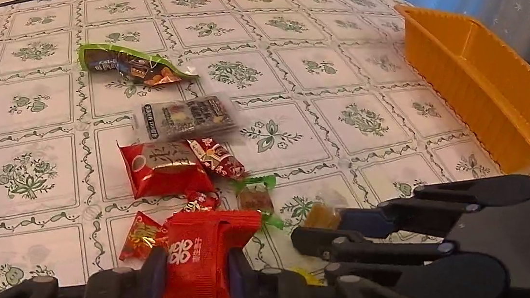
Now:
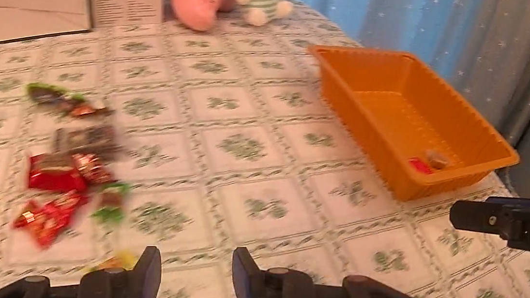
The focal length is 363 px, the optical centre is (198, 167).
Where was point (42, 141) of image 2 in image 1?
[117, 123]
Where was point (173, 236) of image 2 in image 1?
hidden
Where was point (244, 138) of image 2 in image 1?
[360, 108]
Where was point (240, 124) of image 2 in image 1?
[349, 92]
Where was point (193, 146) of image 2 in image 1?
[314, 120]
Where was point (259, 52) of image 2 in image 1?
[327, 10]
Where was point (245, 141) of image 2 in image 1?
[362, 112]
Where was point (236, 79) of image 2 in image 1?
[321, 39]
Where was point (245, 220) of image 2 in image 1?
hidden
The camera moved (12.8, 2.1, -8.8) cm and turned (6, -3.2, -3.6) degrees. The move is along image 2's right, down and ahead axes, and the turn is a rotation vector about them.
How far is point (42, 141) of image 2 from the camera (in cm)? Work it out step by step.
Match in image 1: (117, 123)
Lens distortion: too large to triangulate
Depth by eye: about 38.8 cm
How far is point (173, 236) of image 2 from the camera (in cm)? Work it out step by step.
Match in image 1: hidden, so can't triangulate
Depth by eye: about 31.1 cm
